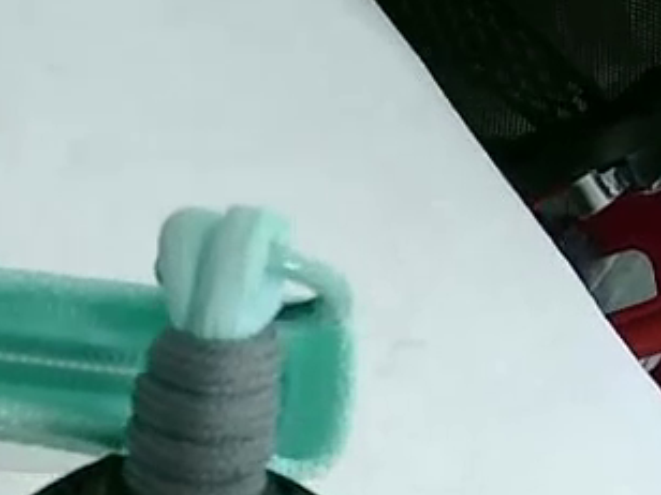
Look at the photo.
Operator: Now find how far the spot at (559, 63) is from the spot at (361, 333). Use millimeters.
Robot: 305 mm
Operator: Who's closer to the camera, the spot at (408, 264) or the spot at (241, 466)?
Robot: the spot at (241, 466)
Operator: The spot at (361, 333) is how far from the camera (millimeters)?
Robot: 428 mm
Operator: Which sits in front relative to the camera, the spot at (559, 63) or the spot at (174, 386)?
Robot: the spot at (174, 386)
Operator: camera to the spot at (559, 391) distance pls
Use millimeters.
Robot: 490 mm
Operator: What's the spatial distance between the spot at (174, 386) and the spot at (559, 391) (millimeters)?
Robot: 394 mm
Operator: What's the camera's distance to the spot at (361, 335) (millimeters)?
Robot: 427 mm
